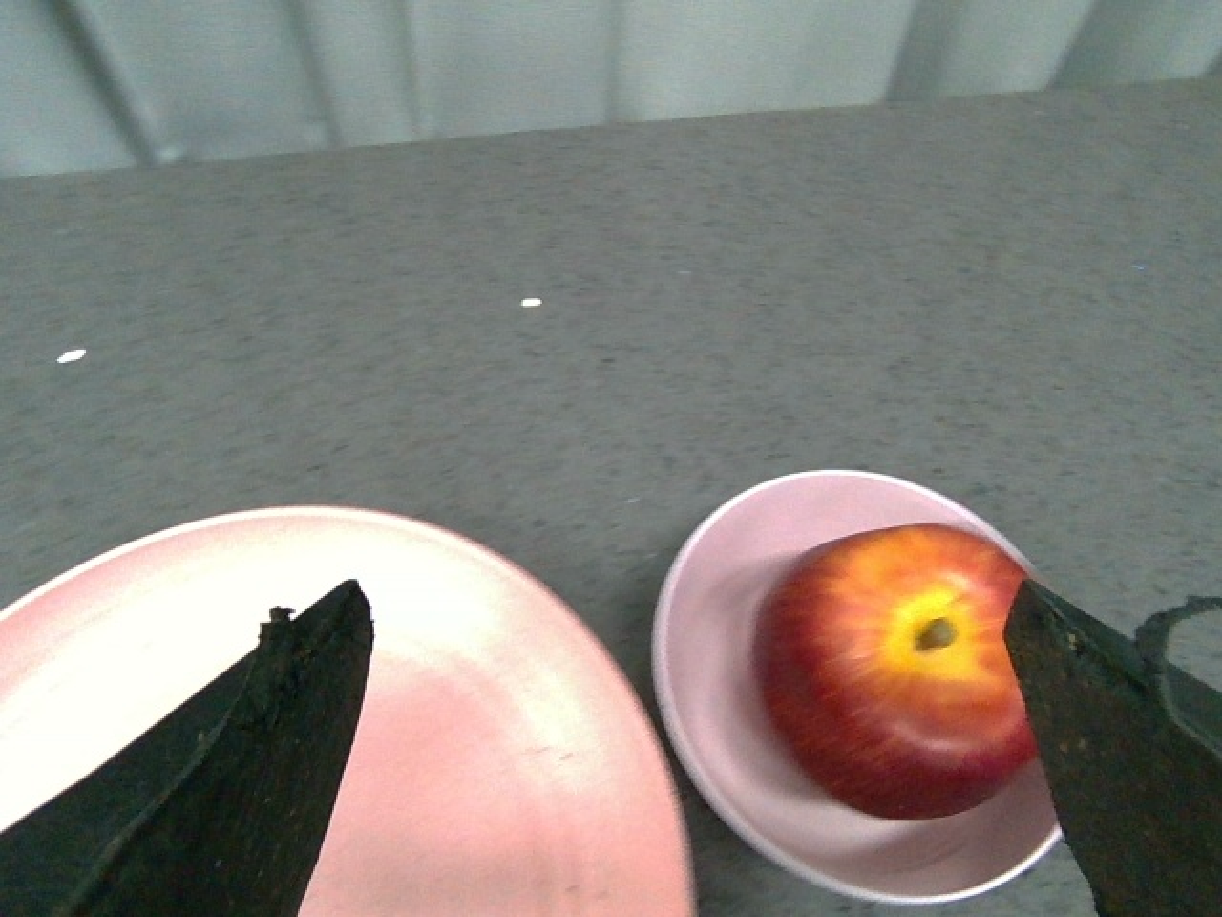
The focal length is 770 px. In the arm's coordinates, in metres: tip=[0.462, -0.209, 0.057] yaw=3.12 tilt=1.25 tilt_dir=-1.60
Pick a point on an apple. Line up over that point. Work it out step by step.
Apple: at (888, 686)
Where the gripper would land: (621, 867)
Error right in the picture ≈ 0.058 m
Error up in the picture ≈ 0.026 m
Picture right, in the arm's axes = (cos(yaw), sin(yaw)) = (cos(3.12), sin(3.12)) = (-1.000, 0.022)
Picture up, in the arm's axes = (-sin(yaw), cos(yaw)) = (-0.022, -1.000)
Move = error right × picture right + error up × picture up = 0.058 × (-1.000, 0.022) + 0.026 × (-0.022, -1.000) = (-0.059, -0.025) m
Goal = tip + move = (0.462, -0.209) + (-0.059, -0.025) = (0.403, -0.234) m
Distance to move = √((-0.059)² + (-0.025)²) = 0.064 m
Lined up to begin with (within 0.02 m)? 0.064 ≥ 0.02, so no
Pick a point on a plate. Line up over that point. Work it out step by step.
Plate: at (506, 788)
Where the gripper would land: (621, 867)
Error right in the picture ≈ -0.032 m
Error up in the picture ≈ 0.021 m
Picture right, in the arm's axes = (cos(yaw), sin(yaw)) = (cos(3.12), sin(3.12)) = (-1.000, 0.022)
Picture up, in the arm's axes = (-sin(yaw), cos(yaw)) = (-0.022, -1.000)
Move = error right × picture right + error up × picture up = -0.032 × (-1.000, 0.022) + 0.021 × (-0.022, -1.000) = (0.032, -0.022) m
Goal = tip + move = (0.462, -0.209) + (0.032, -0.022) = (0.494, -0.231) m
Distance to move = √(0.032² + (-0.022)²) = 0.039 m
Lined up to begin with (within 0.02 m)? 0.039 ≥ 0.02, so no
